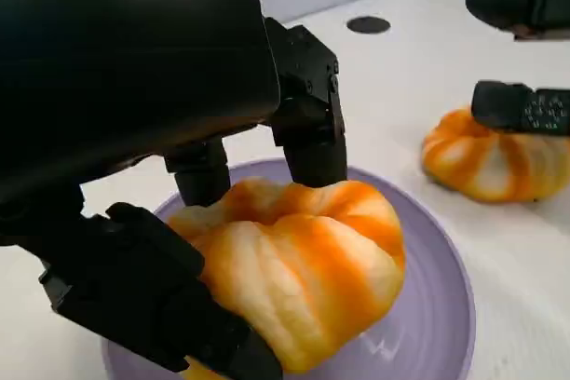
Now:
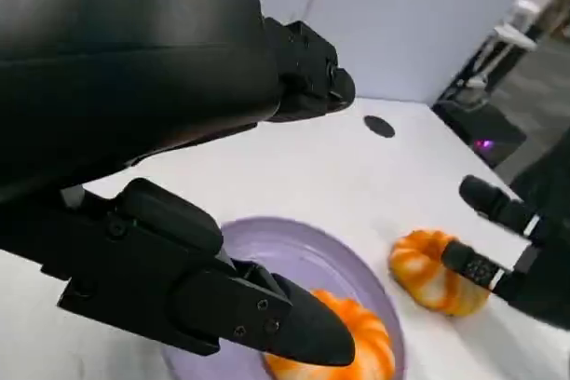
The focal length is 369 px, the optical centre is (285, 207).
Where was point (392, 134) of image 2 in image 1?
[387, 27]
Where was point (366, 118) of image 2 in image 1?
[350, 23]
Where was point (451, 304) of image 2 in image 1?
[526, 185]
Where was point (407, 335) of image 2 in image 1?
[476, 249]
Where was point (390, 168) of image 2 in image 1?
[394, 62]
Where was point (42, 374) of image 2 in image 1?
out of view
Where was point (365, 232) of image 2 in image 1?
[381, 143]
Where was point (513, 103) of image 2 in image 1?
out of view
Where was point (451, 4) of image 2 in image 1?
out of view
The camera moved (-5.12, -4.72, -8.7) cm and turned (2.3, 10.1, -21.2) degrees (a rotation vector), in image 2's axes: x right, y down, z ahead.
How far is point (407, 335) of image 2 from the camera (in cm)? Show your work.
In image 1: (476, 249)
Lens distortion: small
Without the rotation = (476, 249) rotated by (-2.3, -10.1, 21.2) degrees = (374, 312)
Shift in x = 374 - 407 = -33 px
Pixels from centre = 374 - 285 = 89 px
Depth = (focal length · move right - pixels from centre · move ahead) / shift = (369 · (-5.12) - 89 · (-8.7)) / (-33) = (-1889.28 - (-774.3)) / (-33) = -1114.98 / (-33) = 33.8 cm
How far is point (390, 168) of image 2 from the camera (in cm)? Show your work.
In image 1: (394, 62)
Lens distortion: small
Without the rotation = (394, 62) rotated by (-2.3, -10.1, 21.2) degrees = (366, 119)
Shift in y = 119 - 168 = -49 px
Pixels from centre = 119 - 207 = -88 px
Depth = (focal length · move down - pixels from centre · move ahead) / shift = (369 · (-4.72) - (-88) · (-8.7)) / (-49) = (-1741.68 - 765.6) / (-49) = -2507.28 / (-49) = 51.2 cm
